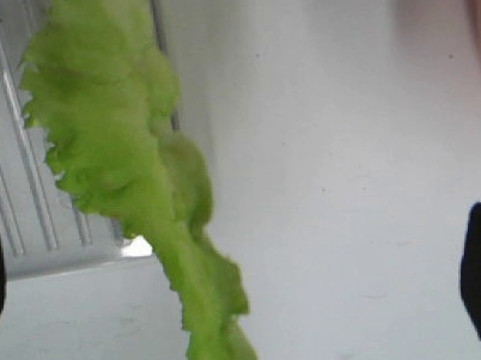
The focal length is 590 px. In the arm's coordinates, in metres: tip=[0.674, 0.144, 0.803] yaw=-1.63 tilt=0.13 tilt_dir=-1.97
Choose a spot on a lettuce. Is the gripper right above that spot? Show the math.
Lettuce: at (116, 144)
Where the gripper would land: (202, 104)
Gap right in the picture ≈ -0.027 m
Gap up in the picture ≈ -0.007 m
Picture right, in the arm's axes = (cos(yaw), sin(yaw)) = (cos(-1.63), sin(-1.63)) = (-0.059, -0.998)
Picture up, in the arm's axes = (-sin(yaw), cos(yaw)) = (0.998, -0.059)
Move = gap right * picture right + gap up * picture up = -0.027 * (-0.059, -0.998) + (-0.007) * (0.998, -0.059) = (-0.005, 0.027) m
Goal = tip + move = (0.674, 0.144) + (-0.005, 0.027) = (0.669, 0.171) m
Length of the move = sqrt((-0.005)^2 + 0.027^2) = 0.027 m
Lined up (within 0.02 m)? 0.027 >= 0.02, so no
